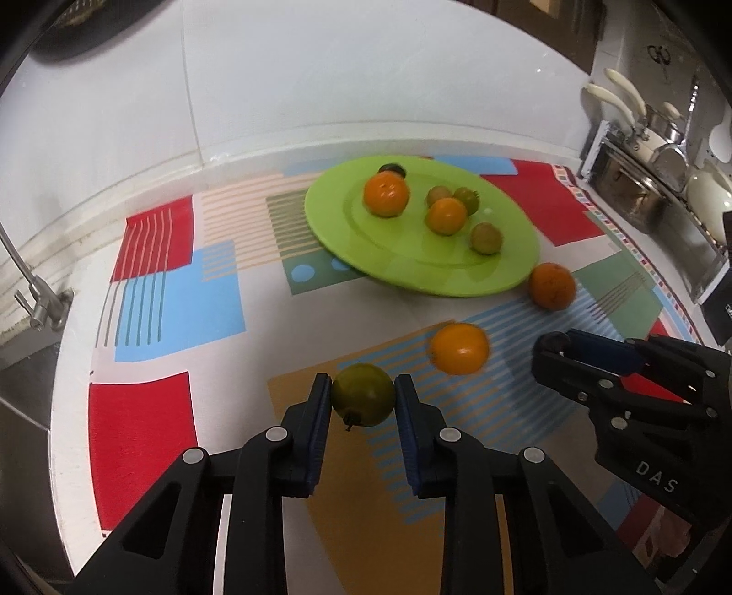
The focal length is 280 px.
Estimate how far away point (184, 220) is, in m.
0.230
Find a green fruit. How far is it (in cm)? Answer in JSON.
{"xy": [363, 395], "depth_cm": 10.8}
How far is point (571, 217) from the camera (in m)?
0.310
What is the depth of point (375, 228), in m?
0.232
